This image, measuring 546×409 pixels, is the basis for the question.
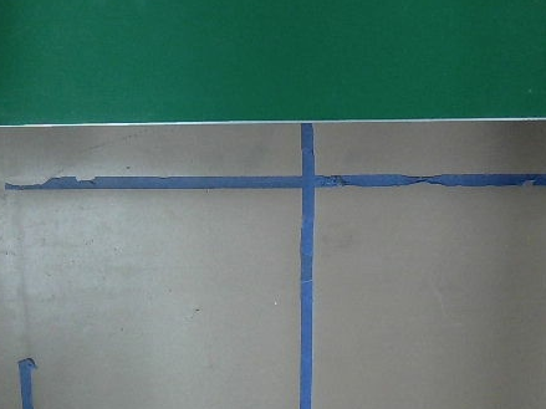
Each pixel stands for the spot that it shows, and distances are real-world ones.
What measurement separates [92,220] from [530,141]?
1.196 ft

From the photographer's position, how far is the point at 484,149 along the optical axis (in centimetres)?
46.8

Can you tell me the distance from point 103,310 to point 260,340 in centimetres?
13.8

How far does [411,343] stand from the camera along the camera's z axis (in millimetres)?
495

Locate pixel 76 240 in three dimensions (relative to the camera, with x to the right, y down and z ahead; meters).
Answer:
(-0.166, 0.031, 0.484)

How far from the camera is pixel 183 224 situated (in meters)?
0.48

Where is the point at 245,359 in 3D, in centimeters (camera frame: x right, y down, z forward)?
(-2.4, 13.6, 49.9)

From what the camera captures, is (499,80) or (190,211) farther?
(190,211)

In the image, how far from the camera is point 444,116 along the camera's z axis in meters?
0.39

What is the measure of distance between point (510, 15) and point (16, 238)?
41.6 cm

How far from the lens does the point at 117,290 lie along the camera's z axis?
491mm

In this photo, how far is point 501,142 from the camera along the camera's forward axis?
46.7 cm

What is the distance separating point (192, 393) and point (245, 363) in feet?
0.18

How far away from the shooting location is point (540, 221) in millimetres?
477

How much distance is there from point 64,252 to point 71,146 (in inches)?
3.59

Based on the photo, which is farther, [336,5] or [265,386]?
[265,386]

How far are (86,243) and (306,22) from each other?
10.10 inches

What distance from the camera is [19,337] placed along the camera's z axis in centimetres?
49.9

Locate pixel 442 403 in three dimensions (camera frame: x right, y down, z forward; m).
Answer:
(0.149, 0.176, 0.503)

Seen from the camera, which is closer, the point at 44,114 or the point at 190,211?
the point at 44,114

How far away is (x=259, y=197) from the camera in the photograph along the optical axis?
476 mm
